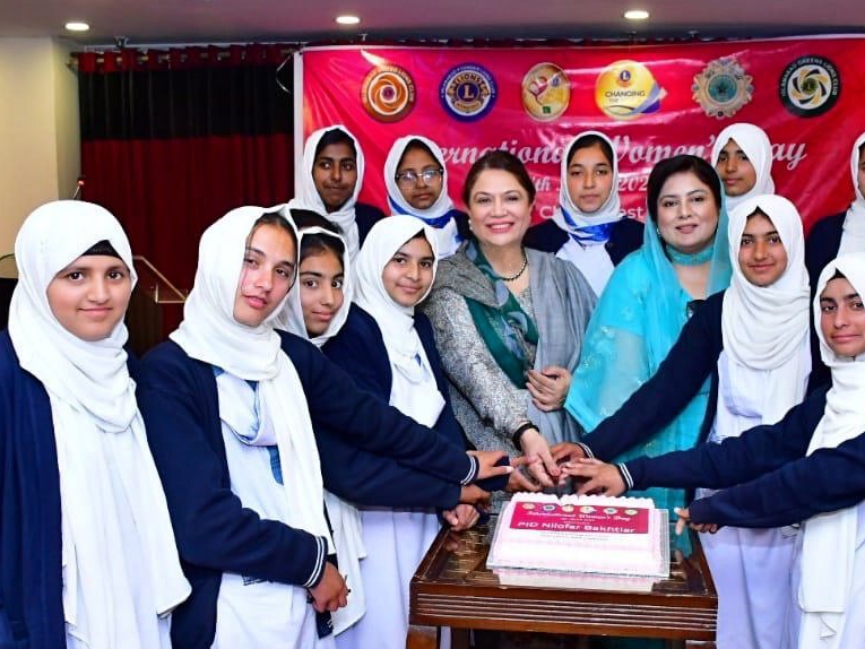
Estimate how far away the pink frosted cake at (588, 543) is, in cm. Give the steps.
Opposite edges: (493, 531), (670, 542)
Actual size ~ 32.4 cm
Size in pixels = sqrt((670 - 493)**2 + (542 - 531)**2) = 177 px
Focal length ~ 1030 px
Distance = focal length * actual size / size in pixels = 1030 * 32.4 / 177 = 188.5 cm
